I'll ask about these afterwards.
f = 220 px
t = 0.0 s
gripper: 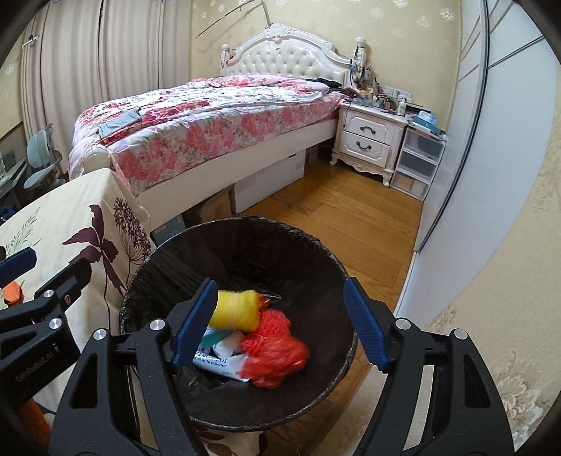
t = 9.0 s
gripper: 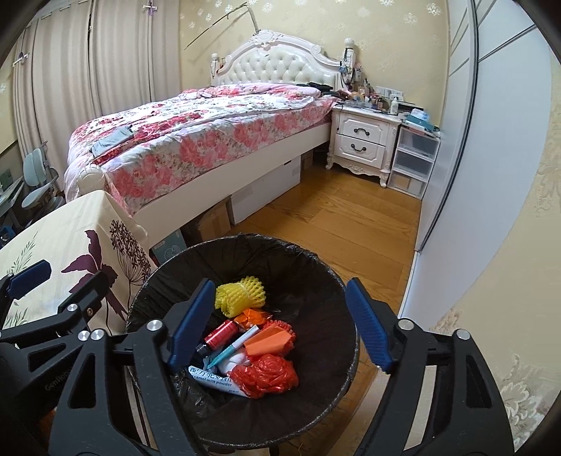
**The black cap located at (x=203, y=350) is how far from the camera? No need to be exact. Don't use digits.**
Twenty-five centimetres.

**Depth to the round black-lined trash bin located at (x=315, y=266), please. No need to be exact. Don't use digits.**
Twenty-seven centimetres.

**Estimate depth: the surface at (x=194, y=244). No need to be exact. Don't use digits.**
One hundred two centimetres.

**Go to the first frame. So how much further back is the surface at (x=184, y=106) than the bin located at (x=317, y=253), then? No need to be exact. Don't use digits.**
Forty-three centimetres.

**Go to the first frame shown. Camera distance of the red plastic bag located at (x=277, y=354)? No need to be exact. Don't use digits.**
Twenty-one centimetres.

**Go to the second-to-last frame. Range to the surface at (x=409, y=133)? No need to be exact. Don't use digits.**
One hundred twenty-seven centimetres.

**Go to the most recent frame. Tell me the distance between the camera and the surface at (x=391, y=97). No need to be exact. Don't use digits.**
One hundred forty-six centimetres.

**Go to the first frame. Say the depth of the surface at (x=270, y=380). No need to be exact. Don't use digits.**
Twenty centimetres.

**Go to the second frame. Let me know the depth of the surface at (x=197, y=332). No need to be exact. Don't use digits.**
Eight centimetres.

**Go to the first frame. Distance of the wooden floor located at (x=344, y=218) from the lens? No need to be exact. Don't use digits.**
One hundred twenty-four centimetres.

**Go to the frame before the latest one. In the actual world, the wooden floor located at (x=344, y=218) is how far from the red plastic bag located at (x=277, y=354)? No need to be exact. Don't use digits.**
One hundred twelve centimetres.

